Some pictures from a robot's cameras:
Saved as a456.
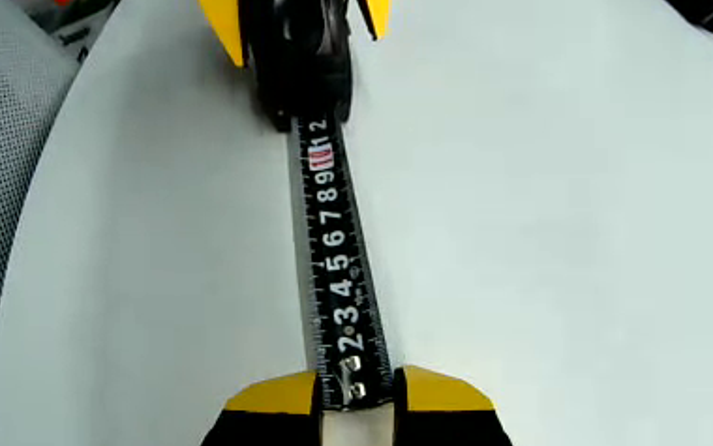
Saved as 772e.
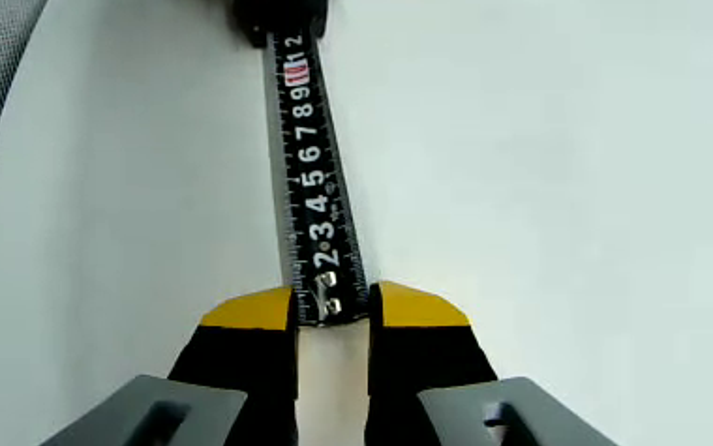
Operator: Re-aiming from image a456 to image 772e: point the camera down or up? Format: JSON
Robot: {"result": "down"}
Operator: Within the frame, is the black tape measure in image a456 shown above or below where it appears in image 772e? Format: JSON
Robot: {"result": "below"}
